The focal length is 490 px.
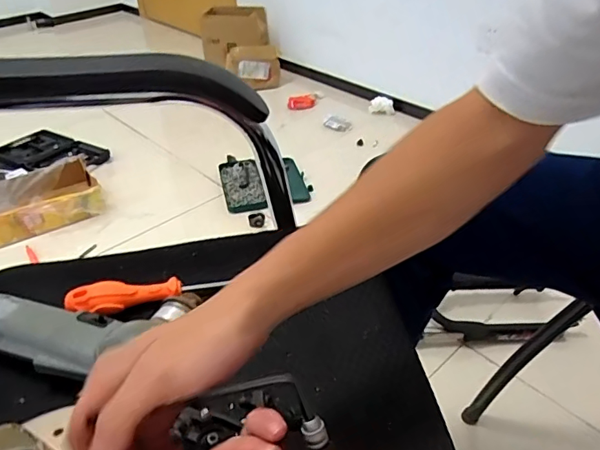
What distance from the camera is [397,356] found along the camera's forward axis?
0.42 m

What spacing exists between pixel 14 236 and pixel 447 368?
1112mm

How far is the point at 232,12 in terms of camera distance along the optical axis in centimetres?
209.6

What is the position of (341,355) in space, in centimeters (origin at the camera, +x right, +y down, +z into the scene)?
(3.7, 11.4, 42.8)

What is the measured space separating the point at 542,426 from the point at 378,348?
2.000 feet

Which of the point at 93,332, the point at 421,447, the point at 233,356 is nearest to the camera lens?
the point at 233,356

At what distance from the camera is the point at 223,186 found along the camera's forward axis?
147.1cm

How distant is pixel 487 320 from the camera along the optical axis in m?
1.06

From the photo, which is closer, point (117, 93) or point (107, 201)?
point (117, 93)

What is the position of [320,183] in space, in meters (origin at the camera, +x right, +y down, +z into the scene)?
(0.062, -0.127, 1.490)

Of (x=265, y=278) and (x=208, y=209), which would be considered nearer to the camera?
(x=265, y=278)

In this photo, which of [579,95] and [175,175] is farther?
[175,175]

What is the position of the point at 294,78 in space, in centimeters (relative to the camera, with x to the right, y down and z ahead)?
(-2.5, -64.0, 215.9)

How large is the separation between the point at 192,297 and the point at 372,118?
1532 millimetres

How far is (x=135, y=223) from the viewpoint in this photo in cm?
133.6

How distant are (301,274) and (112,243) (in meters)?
1.10

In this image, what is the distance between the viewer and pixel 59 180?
1451 millimetres

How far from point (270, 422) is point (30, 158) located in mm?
1706

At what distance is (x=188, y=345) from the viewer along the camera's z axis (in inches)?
9.96

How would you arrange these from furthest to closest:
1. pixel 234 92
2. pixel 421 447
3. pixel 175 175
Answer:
pixel 175 175
pixel 234 92
pixel 421 447

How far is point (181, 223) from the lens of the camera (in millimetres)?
1360

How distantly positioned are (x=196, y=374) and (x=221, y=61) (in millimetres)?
2220

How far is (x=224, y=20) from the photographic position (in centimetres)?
212.2
